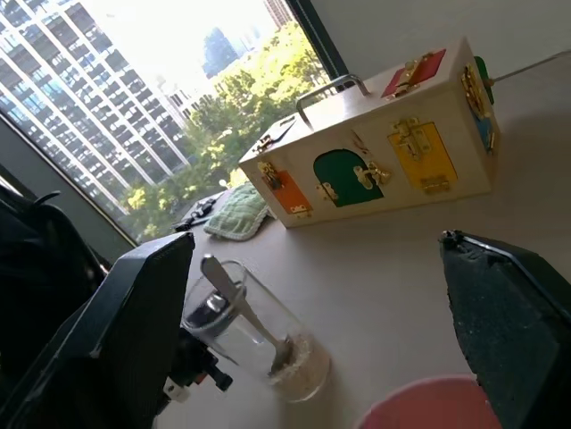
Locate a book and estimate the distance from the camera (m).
not found
Compare the depth of the point at (x=242, y=195) and the oatmeal near (x=299, y=360). Which is farther?
the point at (x=242, y=195)
